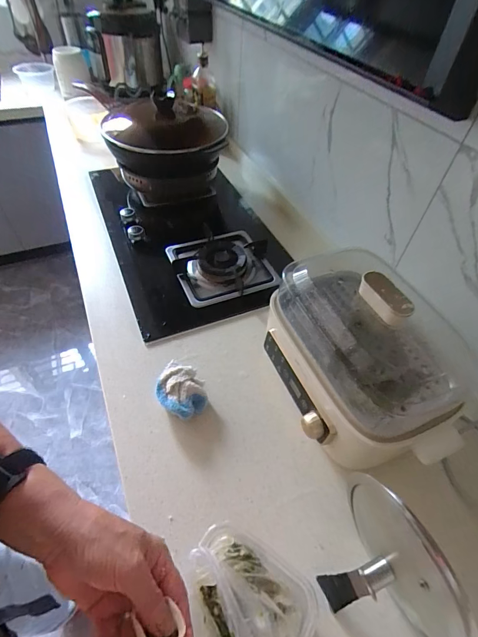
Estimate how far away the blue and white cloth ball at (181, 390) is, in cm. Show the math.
Opposite edges: (181, 364), (181, 419)
Actual size: about 9.4 cm
Apparent size = 419 - 364 = 55 px
Focal length: about 340 px
Depth = focal length * actual size / apparent size = 340 * 9.4 / 55 = 58.1 cm
